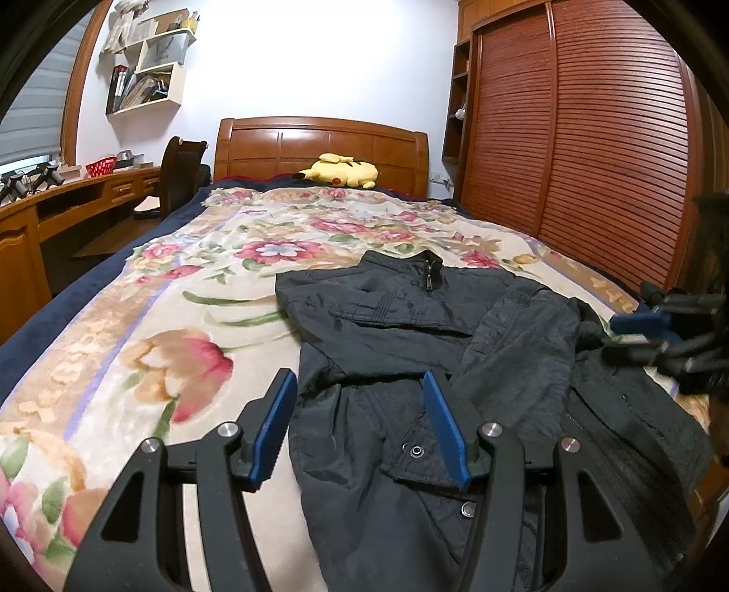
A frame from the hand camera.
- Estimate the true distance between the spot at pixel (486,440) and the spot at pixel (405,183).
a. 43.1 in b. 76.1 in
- b.
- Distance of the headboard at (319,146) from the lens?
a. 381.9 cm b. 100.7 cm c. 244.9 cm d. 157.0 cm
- d.
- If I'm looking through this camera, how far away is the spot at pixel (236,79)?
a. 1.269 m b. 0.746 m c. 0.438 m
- a.
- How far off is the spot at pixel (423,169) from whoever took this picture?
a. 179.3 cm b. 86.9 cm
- a.
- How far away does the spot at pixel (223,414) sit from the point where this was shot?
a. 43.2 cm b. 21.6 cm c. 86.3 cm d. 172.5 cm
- b.
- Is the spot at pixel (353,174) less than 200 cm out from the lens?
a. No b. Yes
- b.
